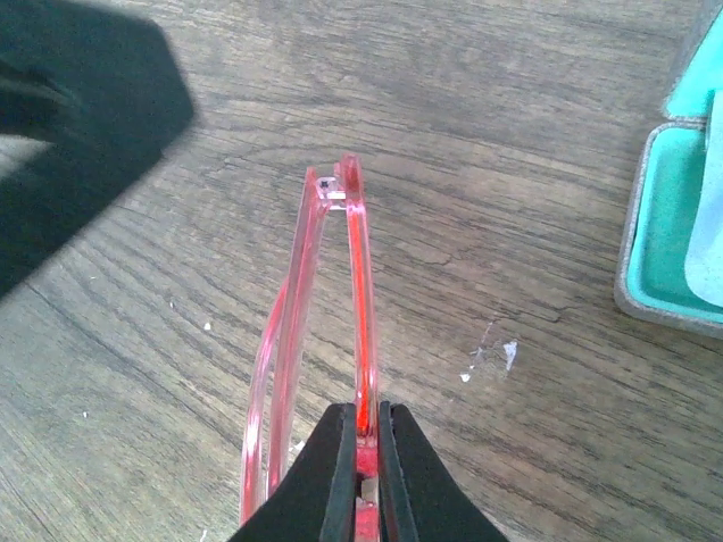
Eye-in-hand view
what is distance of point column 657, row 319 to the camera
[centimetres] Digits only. 14
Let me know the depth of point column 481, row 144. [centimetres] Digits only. 19
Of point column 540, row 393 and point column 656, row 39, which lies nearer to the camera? point column 540, row 393
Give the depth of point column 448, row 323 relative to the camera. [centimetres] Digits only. 17
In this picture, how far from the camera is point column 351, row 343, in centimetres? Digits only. 18
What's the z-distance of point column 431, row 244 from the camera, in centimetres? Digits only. 18
